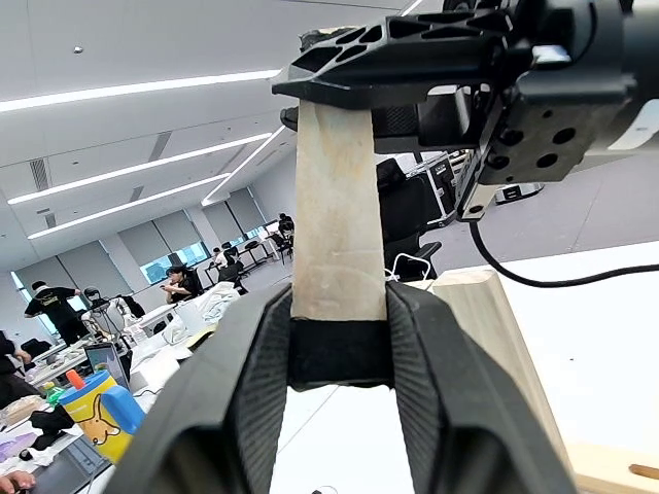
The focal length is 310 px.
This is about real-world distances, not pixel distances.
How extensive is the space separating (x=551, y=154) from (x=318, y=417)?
0.49 meters

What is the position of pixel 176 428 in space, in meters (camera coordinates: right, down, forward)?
(-0.026, 0.026, 0.051)

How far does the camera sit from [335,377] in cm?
8.7

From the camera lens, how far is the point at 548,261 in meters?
0.63

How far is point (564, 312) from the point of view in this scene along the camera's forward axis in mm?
476

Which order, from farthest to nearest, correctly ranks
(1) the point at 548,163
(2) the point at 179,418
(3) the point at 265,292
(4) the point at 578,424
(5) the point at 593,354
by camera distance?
(5) the point at 593,354 > (4) the point at 578,424 > (1) the point at 548,163 > (3) the point at 265,292 > (2) the point at 179,418

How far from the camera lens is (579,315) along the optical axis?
0.46m

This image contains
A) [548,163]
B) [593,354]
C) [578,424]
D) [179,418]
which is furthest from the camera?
[593,354]

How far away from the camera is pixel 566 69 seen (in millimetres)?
119

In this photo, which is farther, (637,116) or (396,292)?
(637,116)

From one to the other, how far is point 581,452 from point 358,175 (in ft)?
1.15

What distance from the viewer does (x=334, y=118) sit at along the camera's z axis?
0.12 metres

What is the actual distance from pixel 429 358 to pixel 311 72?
0.392 ft

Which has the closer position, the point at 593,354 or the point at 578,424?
the point at 578,424

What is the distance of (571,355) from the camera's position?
39.6 centimetres

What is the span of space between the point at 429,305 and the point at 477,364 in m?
0.02

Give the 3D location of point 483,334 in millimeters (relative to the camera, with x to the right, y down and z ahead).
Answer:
(87, 38, 184)

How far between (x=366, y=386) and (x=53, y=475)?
3.527 feet

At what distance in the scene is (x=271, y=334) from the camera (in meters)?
0.07

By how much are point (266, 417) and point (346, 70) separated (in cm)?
11.9

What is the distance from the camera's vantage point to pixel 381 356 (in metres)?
0.09

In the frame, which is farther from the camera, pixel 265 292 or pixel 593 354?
pixel 593 354

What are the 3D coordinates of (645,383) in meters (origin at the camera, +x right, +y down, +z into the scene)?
(0.321, 0.117, 0.320)
